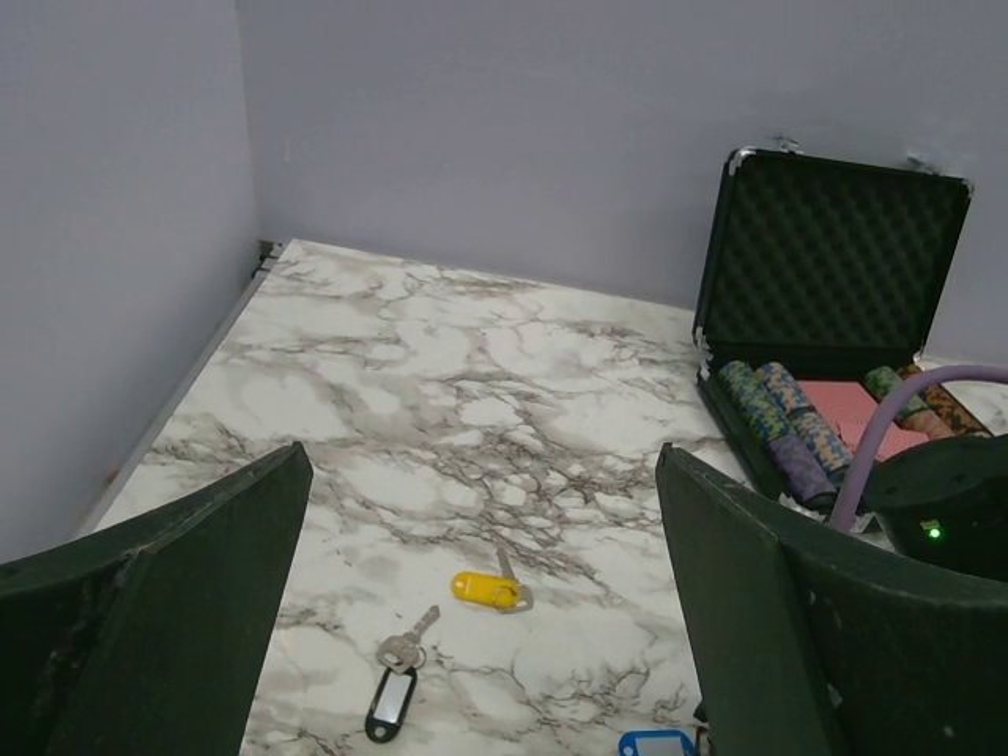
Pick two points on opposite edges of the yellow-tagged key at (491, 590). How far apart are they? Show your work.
Physical span: about 4.8 cm
Opposite edges: (452, 585), (518, 595)
Span in pixels = sqrt((518 - 452)^2 + (595 - 585)^2) = 67 px
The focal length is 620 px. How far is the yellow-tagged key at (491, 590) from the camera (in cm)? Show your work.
Distance from the camera = focal length * physical span / span in pixels = 620 * 4.8 / 67 = 44.4 cm
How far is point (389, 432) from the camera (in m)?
0.545
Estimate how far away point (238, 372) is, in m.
0.569
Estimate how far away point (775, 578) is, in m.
0.085
